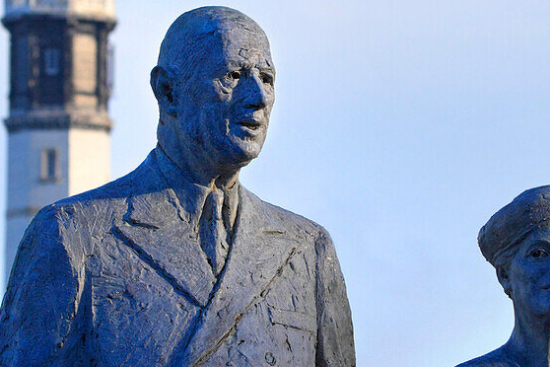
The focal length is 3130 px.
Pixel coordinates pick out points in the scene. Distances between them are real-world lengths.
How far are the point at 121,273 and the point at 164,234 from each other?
28 centimetres

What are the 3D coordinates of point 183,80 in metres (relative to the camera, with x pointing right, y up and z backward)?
(-0.39, 0.44, -13.31)

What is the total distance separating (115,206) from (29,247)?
421 mm

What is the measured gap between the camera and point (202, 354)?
13.1 m

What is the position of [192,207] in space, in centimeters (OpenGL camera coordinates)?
(-35, -10, -1350)

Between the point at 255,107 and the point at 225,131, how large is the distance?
0.17 m

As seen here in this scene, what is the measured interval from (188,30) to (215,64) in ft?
0.69

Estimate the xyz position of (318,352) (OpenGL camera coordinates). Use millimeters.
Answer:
(190, -732, -13580)

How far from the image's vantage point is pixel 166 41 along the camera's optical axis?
528 inches

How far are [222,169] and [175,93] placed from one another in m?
0.38

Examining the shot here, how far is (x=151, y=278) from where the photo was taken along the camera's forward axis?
13.3 metres

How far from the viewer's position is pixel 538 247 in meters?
13.7

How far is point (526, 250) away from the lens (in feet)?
45.1

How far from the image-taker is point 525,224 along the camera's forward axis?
13.7 meters

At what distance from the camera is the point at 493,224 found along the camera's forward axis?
13.8 meters

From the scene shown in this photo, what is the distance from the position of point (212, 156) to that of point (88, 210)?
580 millimetres

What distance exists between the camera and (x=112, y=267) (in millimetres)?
13258

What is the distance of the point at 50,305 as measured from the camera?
43.2ft
